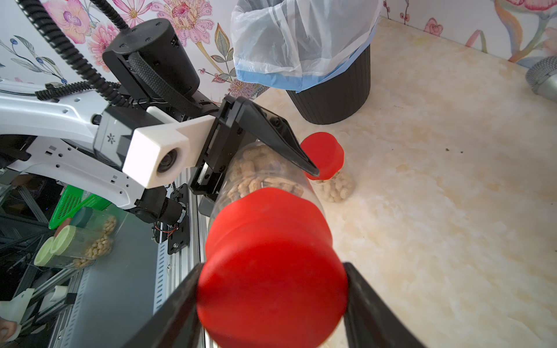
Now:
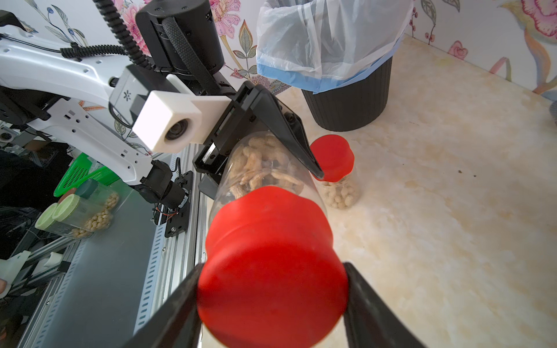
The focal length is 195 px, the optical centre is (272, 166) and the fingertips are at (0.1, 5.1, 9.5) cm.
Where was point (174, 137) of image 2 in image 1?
[165, 168]
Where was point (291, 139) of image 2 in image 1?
[281, 144]
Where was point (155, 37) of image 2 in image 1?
[126, 72]
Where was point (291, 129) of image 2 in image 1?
[279, 134]
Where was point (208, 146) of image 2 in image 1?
[200, 167]
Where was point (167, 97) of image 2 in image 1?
[151, 132]
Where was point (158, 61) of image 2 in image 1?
[134, 93]
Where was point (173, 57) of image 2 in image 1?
[147, 88]
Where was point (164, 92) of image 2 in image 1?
[147, 128]
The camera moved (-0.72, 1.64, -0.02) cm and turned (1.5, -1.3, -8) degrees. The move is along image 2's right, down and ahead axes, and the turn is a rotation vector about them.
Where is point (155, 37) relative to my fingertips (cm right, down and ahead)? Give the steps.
In image 1: (126, 72)
Lens distortion: small, but non-square pixels can throw off triangulation
Depth by eye: about 17.3 cm
Right of the camera: about -10.4 cm
Down from the camera: about -10.7 cm
Offset = (right, down, depth) - fingertips = (-10.4, -10.7, 17.3) - (0.1, 5.1, 9.5) = (-10.5, -15.8, 7.8) cm
Would the fingertips close on that exact spot? no
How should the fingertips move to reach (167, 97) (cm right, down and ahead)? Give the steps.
In image 1: (151, 132)
Lens distortion: small, but non-square pixels can throw off triangulation
Depth by eye: about 10.9 cm
Right of the camera: about -5.9 cm
Down from the camera: about -3.6 cm
Offset = (right, down, depth) - fingertips = (-5.9, -3.6, 10.9) - (0.1, 5.1, 9.5) = (-6.0, -8.7, 1.4) cm
Would the fingertips close on that exact spot? no
